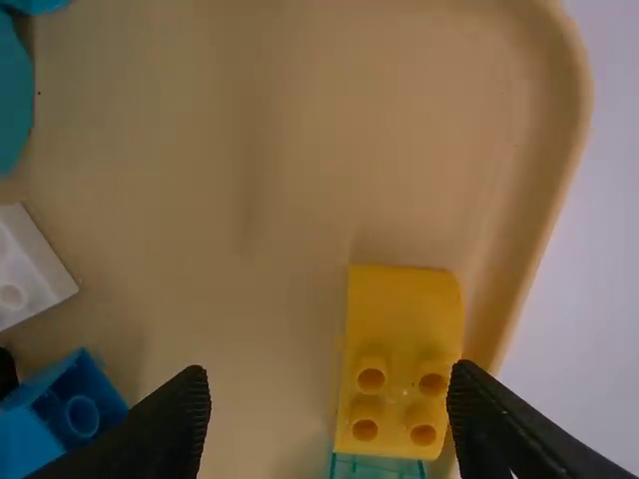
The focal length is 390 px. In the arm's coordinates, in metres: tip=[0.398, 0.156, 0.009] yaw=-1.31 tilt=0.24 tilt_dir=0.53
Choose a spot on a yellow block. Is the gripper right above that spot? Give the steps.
Yellow block: at (404, 321)
Where the gripper would land: (333, 354)
Error right in the picture ≈ 0.019 m
Error up in the picture ≈ 0.010 m
Picture right, in the arm's axes = (cos(yaw), sin(yaw)) = (cos(-1.31), sin(-1.31)) = (0.258, -0.966)
Picture up, in the arm's axes = (-sin(yaw), cos(yaw)) = (0.966, 0.258)
Move = error right * picture right + error up * picture up = 0.019 * (0.258, -0.966) + 0.010 * (0.966, 0.258) = (0.015, -0.016) m
Goal = tip + move = (0.398, 0.156) + (0.015, -0.016) = (0.413, 0.140) m
Distance to move = sqrt(0.015^2 + (-0.016)^2) = 0.022 m
Lined up (within 0.02 m)? 0.022 >= 0.02, so no
